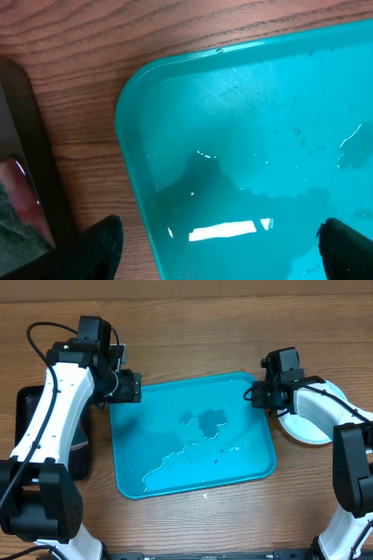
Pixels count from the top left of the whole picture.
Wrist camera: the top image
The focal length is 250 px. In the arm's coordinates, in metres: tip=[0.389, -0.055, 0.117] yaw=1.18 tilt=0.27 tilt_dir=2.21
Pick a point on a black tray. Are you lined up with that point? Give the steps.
Black tray: at (39, 155)
Spot straight below the gripper: (200, 148)
Offset right in the picture ≈ -0.116 m
Offset up in the picture ≈ 0.003 m
Picture right, in the arm's axes = (cos(yaw), sin(yaw)) = (cos(1.18), sin(1.18)) = (0.381, 0.925)
Picture up, in the arm's axes = (-sin(yaw), cos(yaw)) = (-0.925, 0.381)
Move = offset right × picture right + offset up × picture up = -0.116 × (0.381, 0.925) + 0.003 × (-0.925, 0.381) = (-0.047, -0.106) m
Goal = tip + move = (0.389, -0.055) + (-0.047, -0.106) = (0.342, -0.161) m
Length of the move = √((-0.047)² + (-0.106)²) = 0.116 m
Lined up (within 0.02 m)? 0.116 ≥ 0.02, so no
